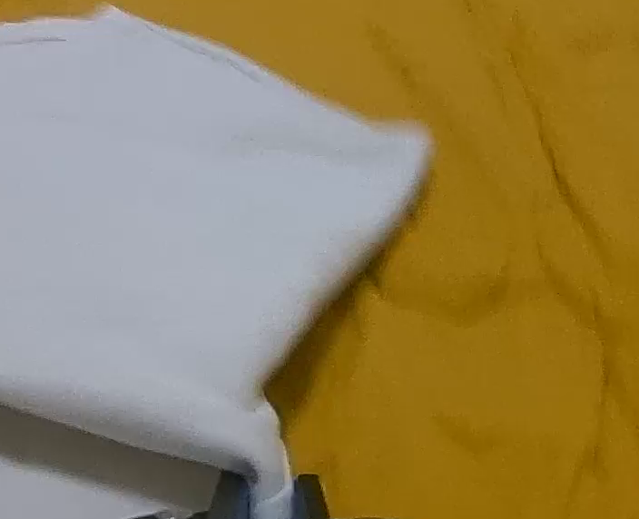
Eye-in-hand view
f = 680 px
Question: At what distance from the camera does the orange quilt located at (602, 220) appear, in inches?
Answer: I'd estimate 11.5 inches.

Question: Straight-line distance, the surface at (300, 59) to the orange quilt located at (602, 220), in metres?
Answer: About 0.175 metres apart.

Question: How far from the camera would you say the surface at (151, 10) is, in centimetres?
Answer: Estimated at 38.2 centimetres.

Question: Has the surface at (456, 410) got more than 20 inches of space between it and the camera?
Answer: No.

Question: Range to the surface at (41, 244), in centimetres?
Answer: Roughly 19.2 centimetres.

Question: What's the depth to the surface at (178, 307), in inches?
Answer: Looks like 6.9 inches.

